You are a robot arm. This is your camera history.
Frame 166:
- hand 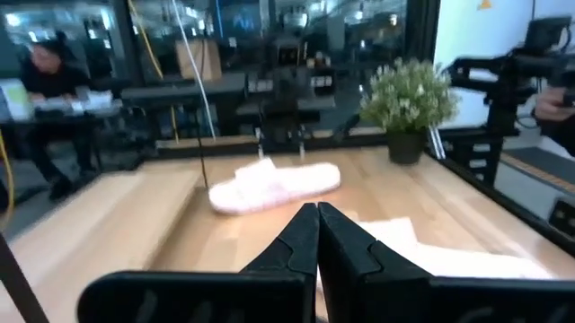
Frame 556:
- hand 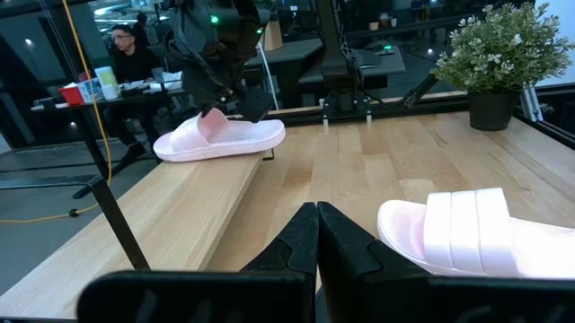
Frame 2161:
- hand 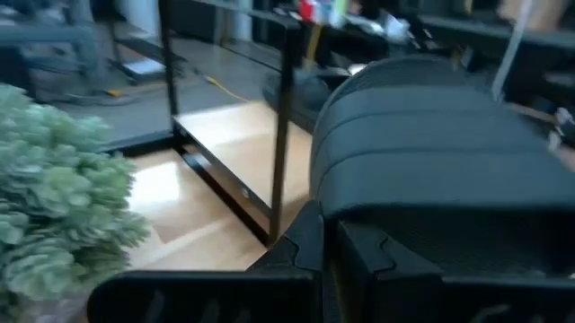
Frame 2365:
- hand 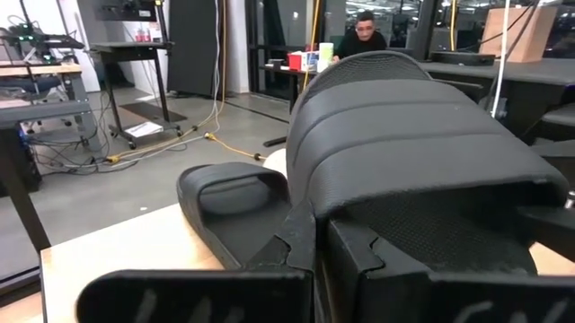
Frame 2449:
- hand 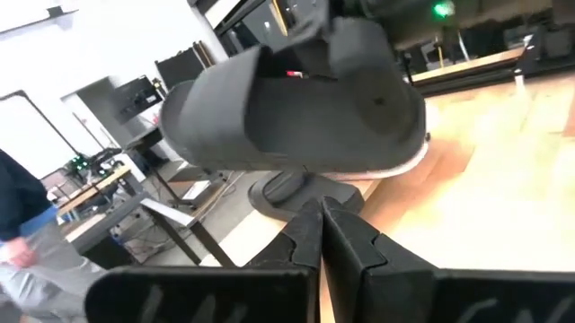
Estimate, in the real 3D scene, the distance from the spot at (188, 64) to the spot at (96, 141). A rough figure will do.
~1.82 m

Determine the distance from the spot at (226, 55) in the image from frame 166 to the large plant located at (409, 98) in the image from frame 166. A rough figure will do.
~0.99 m

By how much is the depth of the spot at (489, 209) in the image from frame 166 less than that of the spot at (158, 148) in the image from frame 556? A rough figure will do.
0.09 m

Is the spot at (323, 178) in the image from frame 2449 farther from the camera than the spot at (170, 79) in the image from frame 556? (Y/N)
N

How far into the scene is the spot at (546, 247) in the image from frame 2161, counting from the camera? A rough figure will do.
~0.10 m

